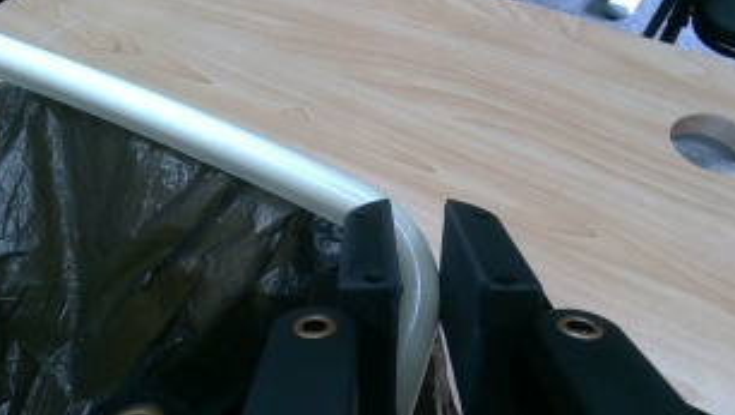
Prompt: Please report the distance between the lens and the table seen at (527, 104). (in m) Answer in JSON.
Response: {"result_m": 0.350}

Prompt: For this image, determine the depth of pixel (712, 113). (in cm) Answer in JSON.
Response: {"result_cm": 33.7}

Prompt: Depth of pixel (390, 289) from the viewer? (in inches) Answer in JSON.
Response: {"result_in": 3.0}

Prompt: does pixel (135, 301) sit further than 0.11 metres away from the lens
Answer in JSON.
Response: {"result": true}

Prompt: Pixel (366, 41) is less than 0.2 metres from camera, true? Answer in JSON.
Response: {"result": false}

